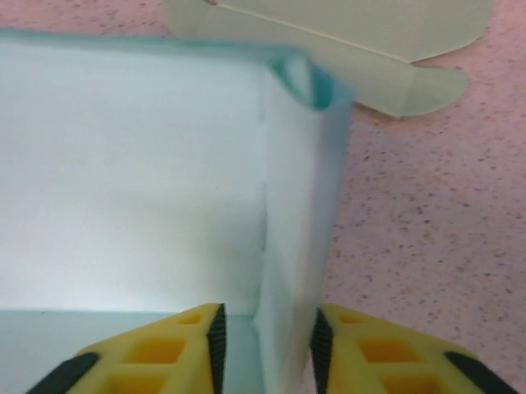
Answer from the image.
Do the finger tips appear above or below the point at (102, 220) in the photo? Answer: Below
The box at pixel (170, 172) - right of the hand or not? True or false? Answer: False
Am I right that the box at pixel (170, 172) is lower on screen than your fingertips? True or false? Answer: False
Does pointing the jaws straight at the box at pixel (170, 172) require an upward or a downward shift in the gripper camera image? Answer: Up
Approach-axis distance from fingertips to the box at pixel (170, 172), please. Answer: 1.3 inches
